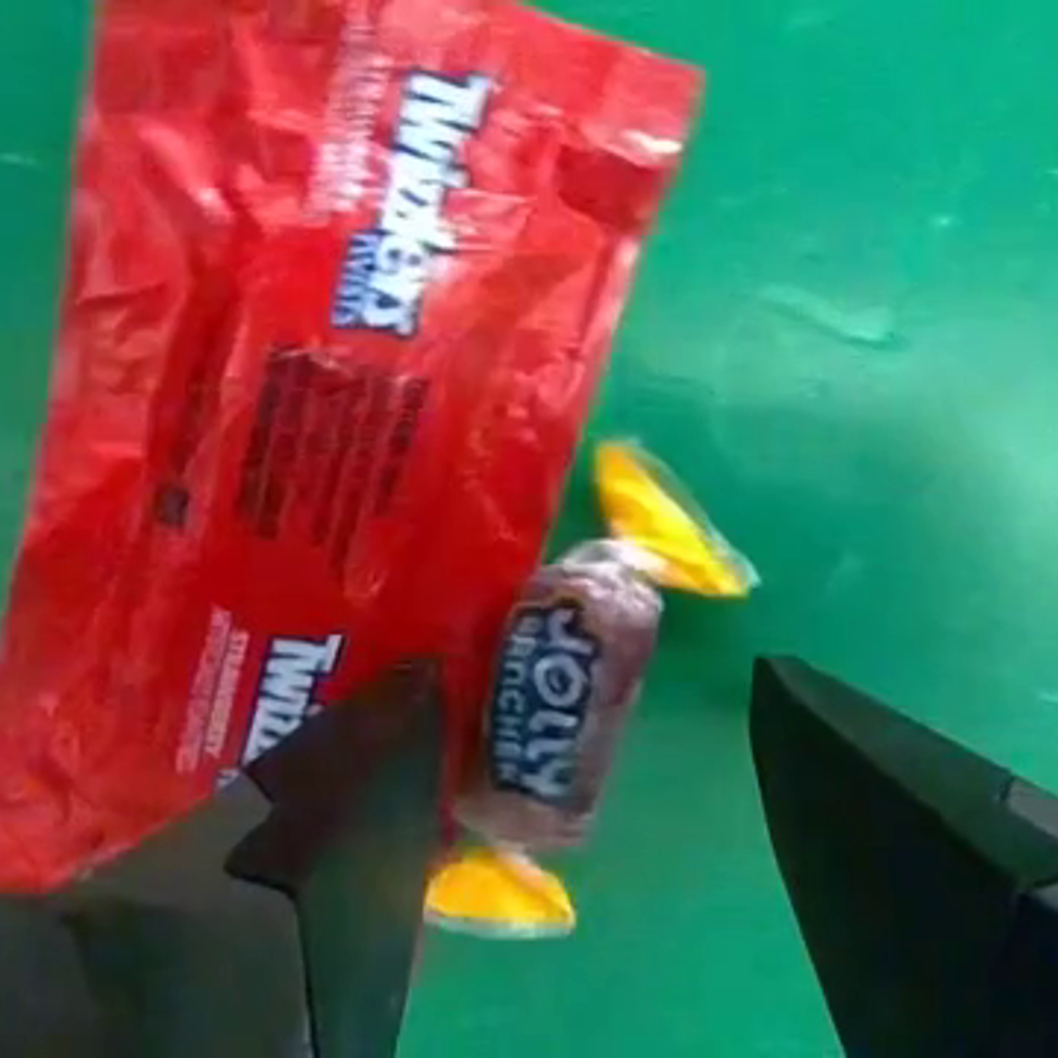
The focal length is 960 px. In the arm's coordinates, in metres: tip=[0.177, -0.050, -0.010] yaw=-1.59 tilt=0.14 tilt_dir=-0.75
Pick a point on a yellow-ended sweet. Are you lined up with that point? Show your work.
Yellow-ended sweet: pixel (562, 683)
Where the gripper would land: (611, 703)
Gap right in the image ~ -0.007 m
Gap up in the image ~ 0.007 m
Image right, in the arm's axes = (cos(yaw), sin(yaw)) = (cos(-1.59), sin(-1.59)) = (-0.019, -1.000)
Image up, in the arm's axes = (-sin(yaw), cos(yaw)) = (1.000, -0.019)
Move = gap right * image right + gap up * image up = -0.007 * (-0.019, -1.000) + 0.007 * (1.000, -0.019) = (0.007, 0.007) m
New position = tip + move = (0.177, -0.050) + (0.007, 0.007) = (0.184, -0.043) m
Length of the move = sqrt(0.007**2 + 0.007**2) = 0.010 m
Lined up (within 0.02 m)? 0.010 < 0.02, so yes
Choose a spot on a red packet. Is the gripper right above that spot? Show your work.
Red packet: pixel (312, 412)
Where the gripper would land: (611, 703)
Gap right in the image ~ -0.032 m
Gap up in the image ~ 0.034 m
Image right, in the arm's axes = (cos(yaw), sin(yaw)) = (cos(-1.59), sin(-1.59)) = (-0.019, -1.000)
Image up, in the arm's axes = (-sin(yaw), cos(yaw)) = (1.000, -0.019)
Move = gap right * image right + gap up * image up = -0.032 * (-0.019, -1.000) + 0.034 * (1.000, -0.019) = (0.035, 0.031) m
New position = tip + move = (0.177, -0.050) + (0.035, 0.031) = (0.212, -0.019) m
Length of the move = sqrt(0.035**2 + 0.031**2) = 0.047 m
Lined up (within 0.02 m)? 0.047 >= 0.02, so no
